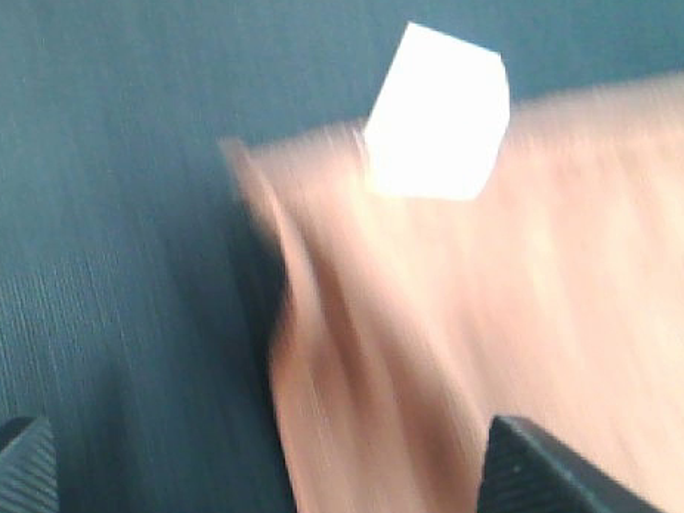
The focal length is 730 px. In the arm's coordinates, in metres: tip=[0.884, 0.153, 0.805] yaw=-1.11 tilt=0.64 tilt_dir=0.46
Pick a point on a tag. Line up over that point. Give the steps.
Tag: at (435, 113)
Where the gripper would land: (262, 475)
Error right in the picture ≈ 0.050 m
Error up in the picture ≈ 0.106 m
Picture right, in the arm's axes = (cos(yaw), sin(yaw)) = (cos(-1.11), sin(-1.11)) = (0.445, -0.896)
Picture up, in the arm's axes = (-sin(yaw), cos(yaw)) = (0.896, 0.445)
Move = error right × picture right + error up × picture up = 0.050 × (0.445, -0.896) + 0.106 × (0.896, 0.445) = (0.117, 0.002) m
Goal = tip + move = (0.884, 0.153) + (0.117, 0.002) = (1.001, 0.155) m
Length of the move = √(0.117² + 0.002²) = 0.117 m
Lined up before the move (within 0.02 m)? 0.117 ≥ 0.02, so no
